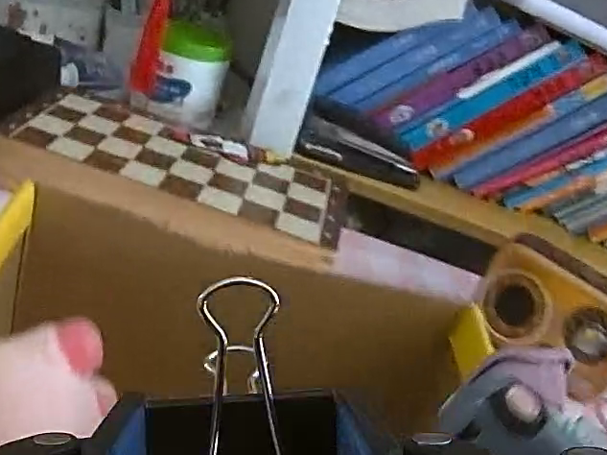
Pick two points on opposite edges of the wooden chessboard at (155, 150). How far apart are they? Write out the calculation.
Real size ~ 28.3 cm
Endpoints: (29, 107), (345, 217)
Size in the image = sqrt((345 - 29)**2 + (217 - 107)**2) = 335 px
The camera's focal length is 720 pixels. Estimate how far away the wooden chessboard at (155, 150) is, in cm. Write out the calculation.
Distance = focal length * real size / size in the image = 720 * 28.3 / 335 = 60.8 cm
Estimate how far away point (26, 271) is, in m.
0.359
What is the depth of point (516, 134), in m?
0.696
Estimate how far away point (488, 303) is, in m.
0.548
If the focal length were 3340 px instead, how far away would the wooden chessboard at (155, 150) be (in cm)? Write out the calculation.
Distance = focal length * real size / size in the image = 3340 * 28.3 / 335 = 282.2 cm
